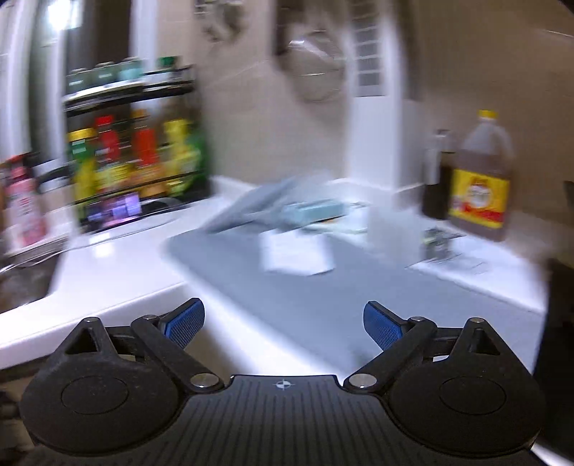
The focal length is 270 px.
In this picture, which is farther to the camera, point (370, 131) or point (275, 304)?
point (370, 131)

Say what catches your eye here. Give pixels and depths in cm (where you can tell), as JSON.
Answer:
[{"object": "large brown bottle", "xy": [481, 179], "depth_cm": 40.9}, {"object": "small dark crumpled wrapper", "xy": [438, 244], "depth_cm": 38.9}, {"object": "dark bottle", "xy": [436, 179], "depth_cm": 49.1}, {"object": "grey mat", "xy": [359, 287], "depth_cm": 31.3}, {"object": "sink", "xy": [22, 287]}, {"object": "white counter", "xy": [118, 269], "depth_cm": 39.5}]

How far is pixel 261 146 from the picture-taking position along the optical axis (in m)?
0.534

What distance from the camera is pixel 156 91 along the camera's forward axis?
0.637 metres

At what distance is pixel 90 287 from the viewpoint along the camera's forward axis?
0.343 m

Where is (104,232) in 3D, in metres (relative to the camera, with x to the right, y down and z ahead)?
(-0.456, -0.018, 0.565)

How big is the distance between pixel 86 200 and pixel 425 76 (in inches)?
35.88

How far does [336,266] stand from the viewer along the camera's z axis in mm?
363

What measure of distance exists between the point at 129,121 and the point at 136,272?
0.450m

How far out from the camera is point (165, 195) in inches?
26.80

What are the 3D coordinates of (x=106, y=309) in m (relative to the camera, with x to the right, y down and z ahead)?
(-0.240, 0.094, 0.294)

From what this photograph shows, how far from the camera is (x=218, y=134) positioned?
2.203 feet

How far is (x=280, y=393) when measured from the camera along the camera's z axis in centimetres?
5.2

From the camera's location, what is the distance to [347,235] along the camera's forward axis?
1.523 ft

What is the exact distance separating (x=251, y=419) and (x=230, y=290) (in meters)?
0.270

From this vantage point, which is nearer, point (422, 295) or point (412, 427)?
point (412, 427)

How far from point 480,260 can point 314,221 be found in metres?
0.309

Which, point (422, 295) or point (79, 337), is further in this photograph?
point (422, 295)
